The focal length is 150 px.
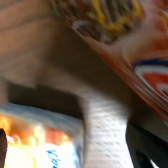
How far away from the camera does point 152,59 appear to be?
62mm

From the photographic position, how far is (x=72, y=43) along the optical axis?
0.302 feet

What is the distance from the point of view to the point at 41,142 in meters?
0.091

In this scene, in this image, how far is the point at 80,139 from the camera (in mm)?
98

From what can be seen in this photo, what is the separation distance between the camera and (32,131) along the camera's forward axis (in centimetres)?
9.2

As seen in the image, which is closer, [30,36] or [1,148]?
[1,148]

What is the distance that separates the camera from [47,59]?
10.1 cm

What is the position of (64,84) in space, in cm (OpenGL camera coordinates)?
(-1.4, 0.0, -10.2)

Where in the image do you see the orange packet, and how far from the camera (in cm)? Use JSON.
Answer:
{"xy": [36, 135], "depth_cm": 9.2}

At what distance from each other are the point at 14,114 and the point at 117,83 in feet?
0.235

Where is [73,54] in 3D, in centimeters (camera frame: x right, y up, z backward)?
(-0.7, 1.8, -9.4)

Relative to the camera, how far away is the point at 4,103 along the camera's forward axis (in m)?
0.127

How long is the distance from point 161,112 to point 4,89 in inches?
4.48

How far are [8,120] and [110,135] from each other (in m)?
0.069

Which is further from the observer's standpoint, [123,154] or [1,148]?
[123,154]

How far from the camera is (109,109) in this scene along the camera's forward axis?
9.7 centimetres
